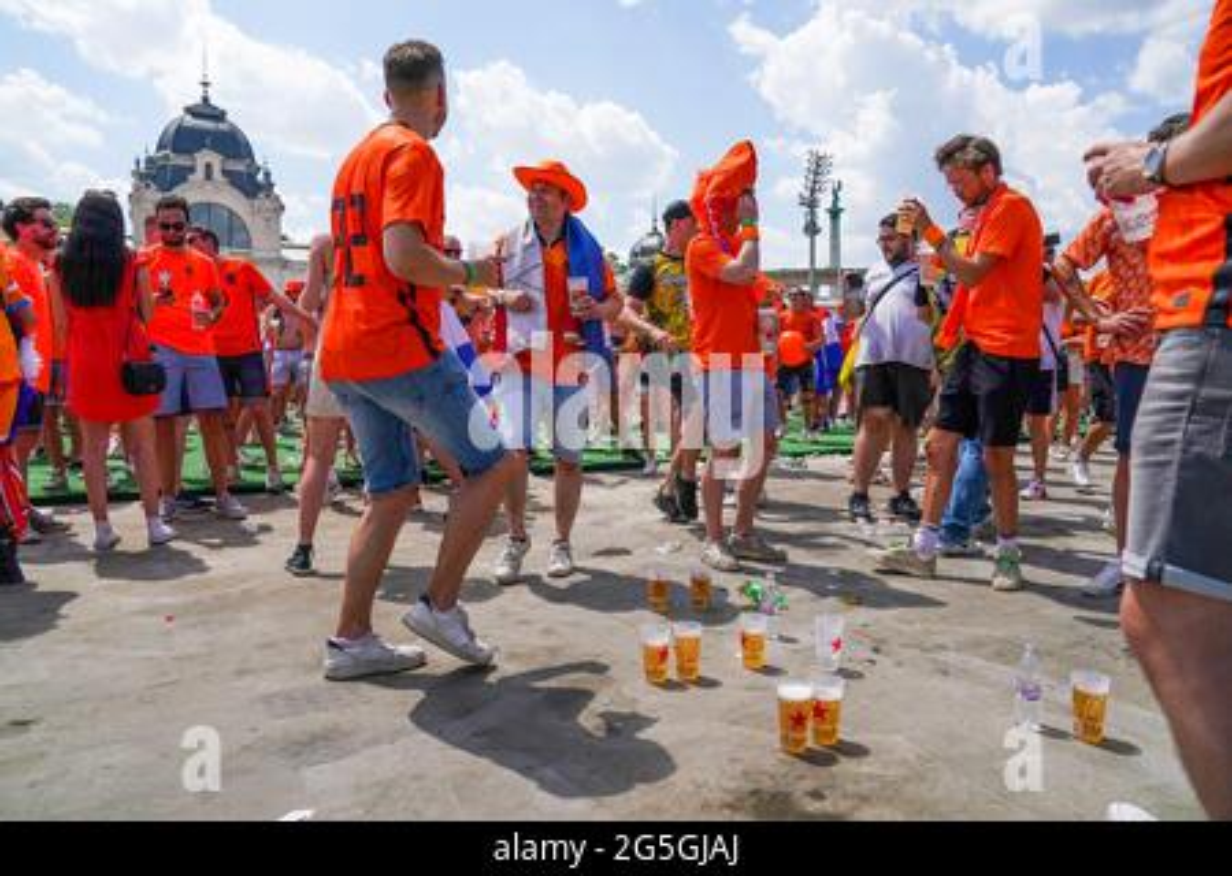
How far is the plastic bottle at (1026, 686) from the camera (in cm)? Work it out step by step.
Endpoints: (1030, 644), (1026, 725)
Actual span ~ 27.2 cm
Apparent span = sqrt((1030 - 1026)**2 + (725 - 644)**2) = 81 px
Focal length ~ 870 px
Distance from the camera = focal length * actual span / apparent span = 870 * 27.2 / 81 = 292.1 cm
